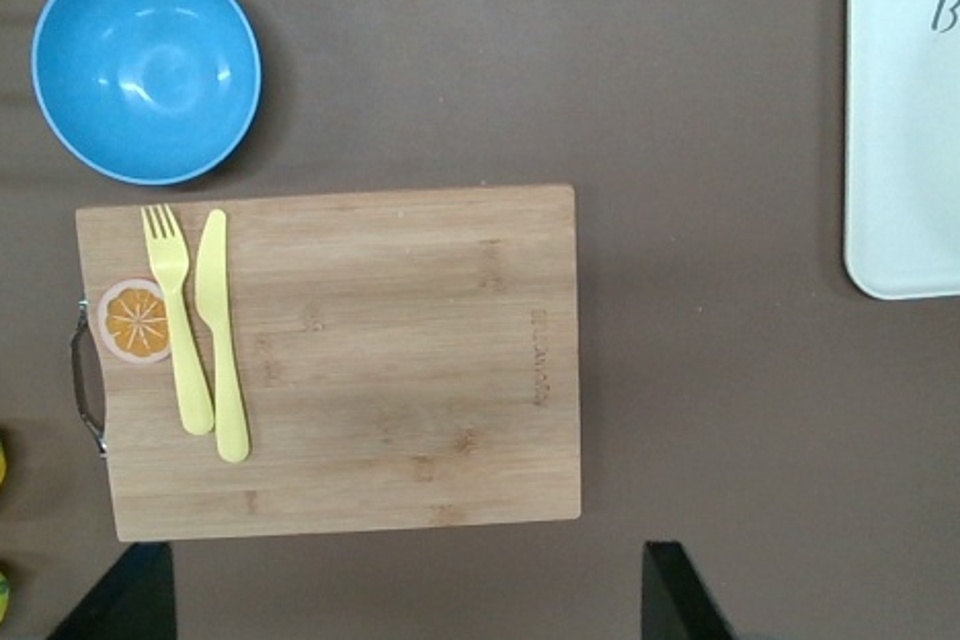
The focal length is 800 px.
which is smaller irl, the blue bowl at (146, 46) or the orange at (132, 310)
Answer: orange
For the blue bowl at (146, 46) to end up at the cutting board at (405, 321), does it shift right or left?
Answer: right
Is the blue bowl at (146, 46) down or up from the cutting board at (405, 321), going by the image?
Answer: up
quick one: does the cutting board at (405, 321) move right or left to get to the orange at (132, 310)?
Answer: left
